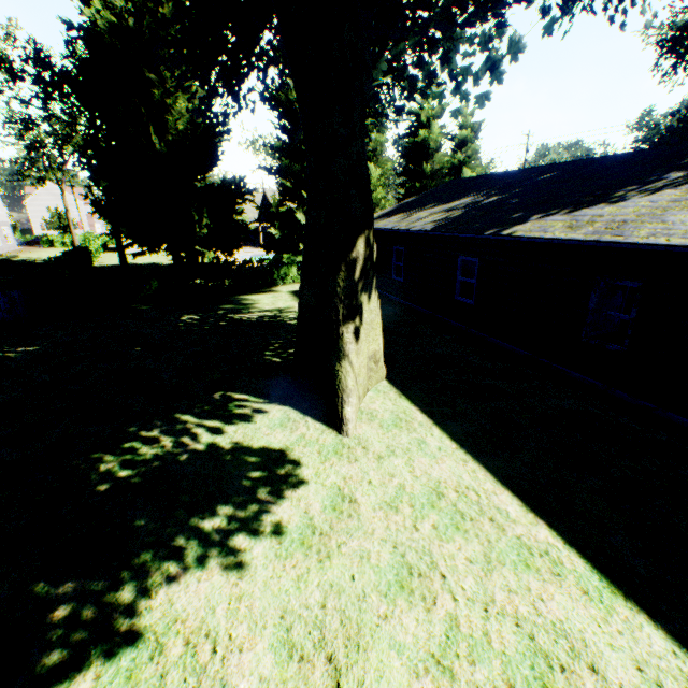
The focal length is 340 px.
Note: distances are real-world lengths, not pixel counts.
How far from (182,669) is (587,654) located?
13.3 ft

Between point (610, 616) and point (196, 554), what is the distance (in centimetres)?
496

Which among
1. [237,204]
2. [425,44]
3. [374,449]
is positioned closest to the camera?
[374,449]

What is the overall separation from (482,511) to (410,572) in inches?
60.5

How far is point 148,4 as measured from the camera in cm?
1925

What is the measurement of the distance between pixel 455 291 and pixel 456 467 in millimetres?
8388

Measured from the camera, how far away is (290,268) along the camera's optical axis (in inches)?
856

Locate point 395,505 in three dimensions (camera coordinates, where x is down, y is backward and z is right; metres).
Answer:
(2.47, -5.26, 0.78)

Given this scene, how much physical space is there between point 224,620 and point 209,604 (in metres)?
0.29

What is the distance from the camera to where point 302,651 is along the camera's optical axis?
11.6ft

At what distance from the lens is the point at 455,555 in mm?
4480

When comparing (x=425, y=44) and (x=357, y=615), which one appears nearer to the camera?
(x=357, y=615)

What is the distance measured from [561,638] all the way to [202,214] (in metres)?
25.2

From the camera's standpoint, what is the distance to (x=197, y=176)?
24438 mm

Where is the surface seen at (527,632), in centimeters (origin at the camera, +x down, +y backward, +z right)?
(305, -364, 194)

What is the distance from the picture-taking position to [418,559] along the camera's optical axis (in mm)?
4438

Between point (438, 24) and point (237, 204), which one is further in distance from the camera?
point (237, 204)

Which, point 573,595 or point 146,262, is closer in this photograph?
point 573,595

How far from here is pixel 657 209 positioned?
22.7 ft

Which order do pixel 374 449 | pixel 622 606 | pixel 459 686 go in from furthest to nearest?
pixel 374 449, pixel 622 606, pixel 459 686

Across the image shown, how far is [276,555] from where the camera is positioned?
14.9 ft

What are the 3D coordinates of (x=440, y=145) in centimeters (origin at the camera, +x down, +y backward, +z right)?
(-1506, -2612, 731)

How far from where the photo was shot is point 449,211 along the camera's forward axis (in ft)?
43.1
